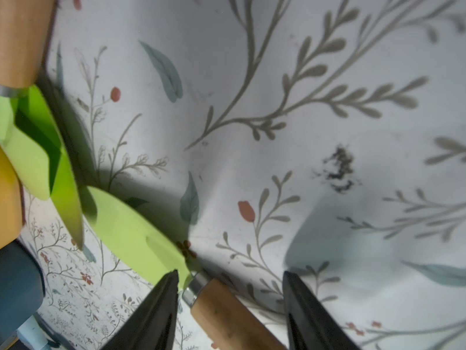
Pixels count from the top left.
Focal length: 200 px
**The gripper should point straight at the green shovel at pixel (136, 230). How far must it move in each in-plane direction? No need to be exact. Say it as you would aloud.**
left by six centimetres, then up by zero centimetres

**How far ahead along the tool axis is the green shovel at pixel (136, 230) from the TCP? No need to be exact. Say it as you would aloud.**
three centimetres

